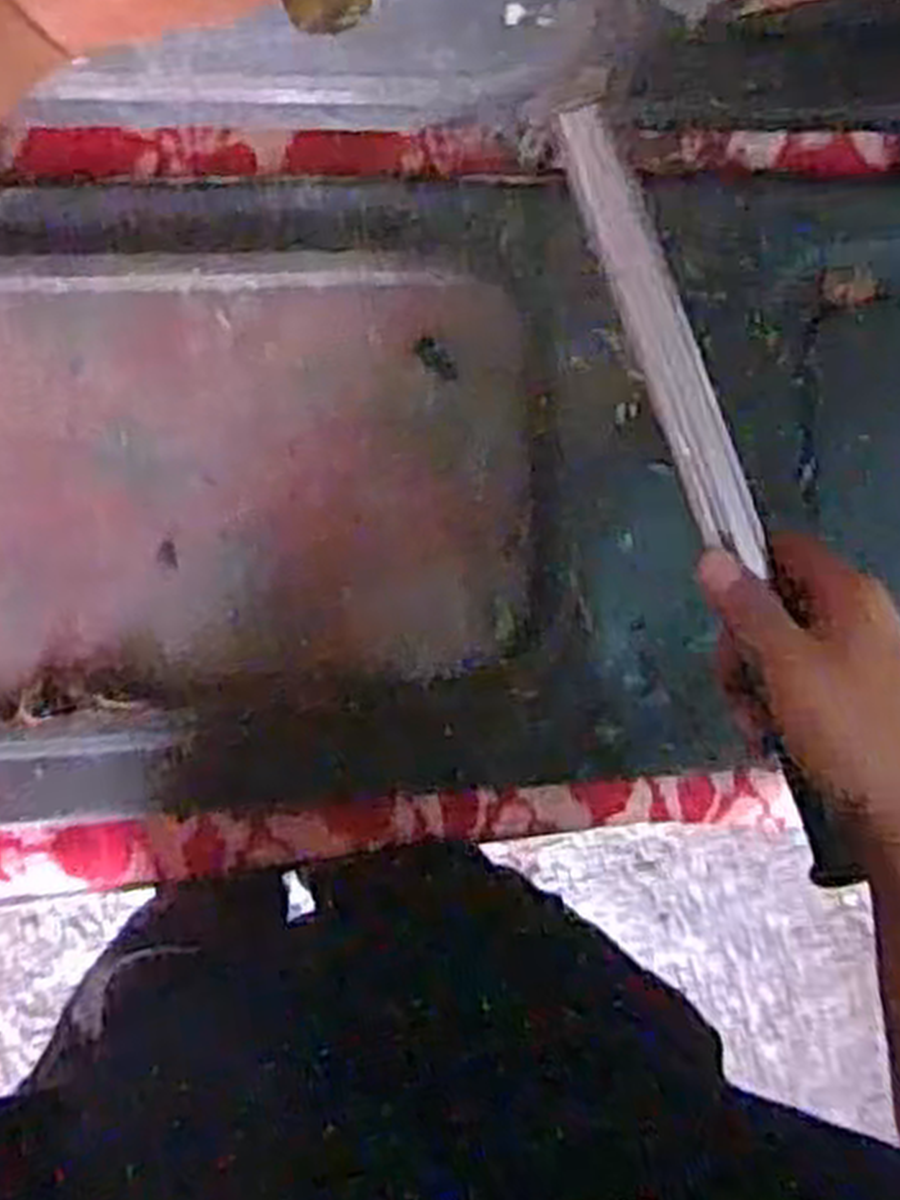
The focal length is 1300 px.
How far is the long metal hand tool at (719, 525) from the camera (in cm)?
52.8
